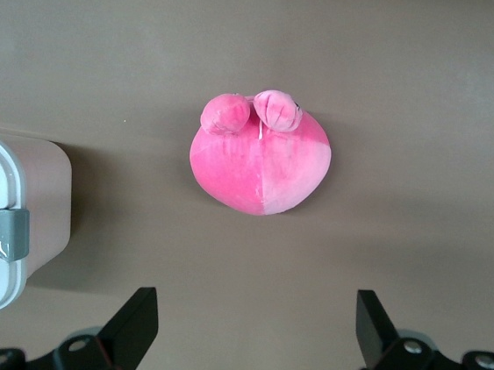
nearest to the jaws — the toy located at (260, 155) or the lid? toy
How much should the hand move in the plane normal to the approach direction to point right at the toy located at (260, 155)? 1.4 cm left, then 5.5 cm up
